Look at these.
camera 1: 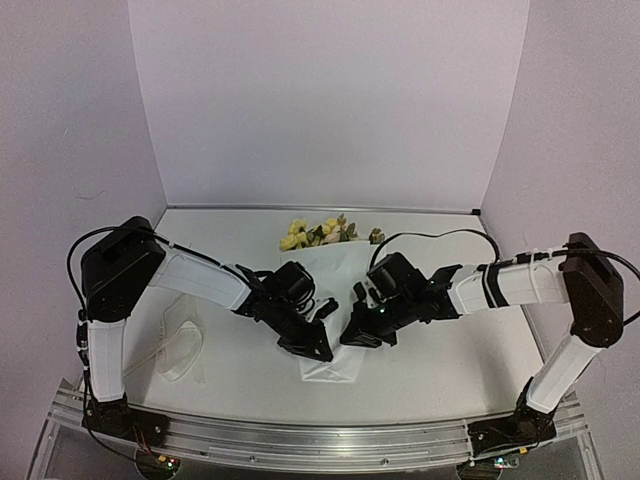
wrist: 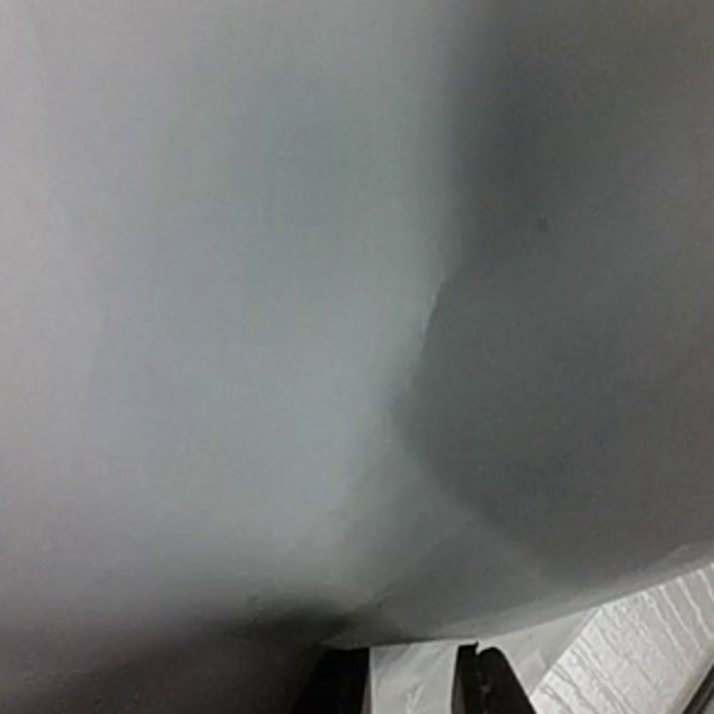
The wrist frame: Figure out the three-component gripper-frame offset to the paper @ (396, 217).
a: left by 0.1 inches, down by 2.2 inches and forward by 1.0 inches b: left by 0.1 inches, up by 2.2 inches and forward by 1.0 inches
b
